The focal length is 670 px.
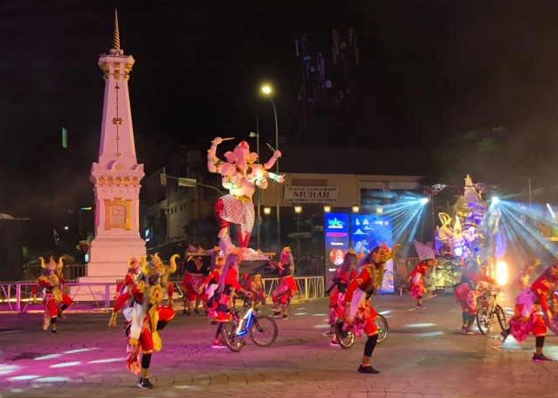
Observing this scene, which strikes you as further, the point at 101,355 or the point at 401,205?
the point at 401,205

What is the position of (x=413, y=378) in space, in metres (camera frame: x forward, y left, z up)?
(9.57, -1.93, -2.58)

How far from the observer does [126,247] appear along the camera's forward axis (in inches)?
1087

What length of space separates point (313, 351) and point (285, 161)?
38.3m

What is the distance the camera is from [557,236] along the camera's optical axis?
42.0m

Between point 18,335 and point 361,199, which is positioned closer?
point 18,335

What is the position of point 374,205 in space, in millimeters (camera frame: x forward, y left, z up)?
(50570, -7258, -527)

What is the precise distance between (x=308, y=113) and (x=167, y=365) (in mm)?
45680

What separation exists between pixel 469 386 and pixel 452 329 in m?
7.42

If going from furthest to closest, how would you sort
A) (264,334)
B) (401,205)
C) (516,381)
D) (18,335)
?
(401,205), (18,335), (264,334), (516,381)

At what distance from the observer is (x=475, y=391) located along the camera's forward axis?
28.0ft

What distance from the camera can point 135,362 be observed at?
9.08 metres

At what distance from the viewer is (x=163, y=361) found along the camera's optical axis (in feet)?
37.9

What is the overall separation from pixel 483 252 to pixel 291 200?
19.0 m

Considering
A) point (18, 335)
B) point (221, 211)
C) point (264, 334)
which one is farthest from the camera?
point (221, 211)

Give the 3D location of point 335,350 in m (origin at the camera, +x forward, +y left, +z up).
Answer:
(12.75, -1.08, -2.90)

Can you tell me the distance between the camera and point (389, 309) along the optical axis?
2197 cm

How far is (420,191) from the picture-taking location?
173 ft

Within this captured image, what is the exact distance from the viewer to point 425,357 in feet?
38.3

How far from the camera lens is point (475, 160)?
47.2 meters

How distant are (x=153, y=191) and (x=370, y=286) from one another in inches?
2424

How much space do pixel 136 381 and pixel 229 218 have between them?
1429cm

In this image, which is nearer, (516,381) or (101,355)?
(516,381)
